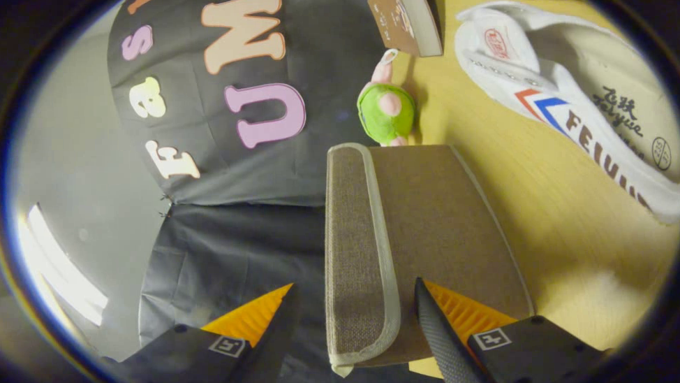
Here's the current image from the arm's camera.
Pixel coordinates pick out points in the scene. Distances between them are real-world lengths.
measured distance pixel x=333, y=149 to pixel x=374, y=168:
0.065 meters
pixel x=259, y=74 depth from viewpoint:
0.706 meters
which farther pixel x=306, y=172 or pixel x=287, y=33:
Pixel x=306, y=172
straight-line distance pixel x=287, y=33 to pixel x=294, y=87:
0.248 meters
depth order pixel x=374, y=168 vs pixel x=294, y=87 - farther:
Pixel x=294, y=87
pixel x=475, y=138 distance from viewpoint:
0.246 meters
3D dist pixel x=259, y=74 to pixel x=306, y=172:
0.543 meters
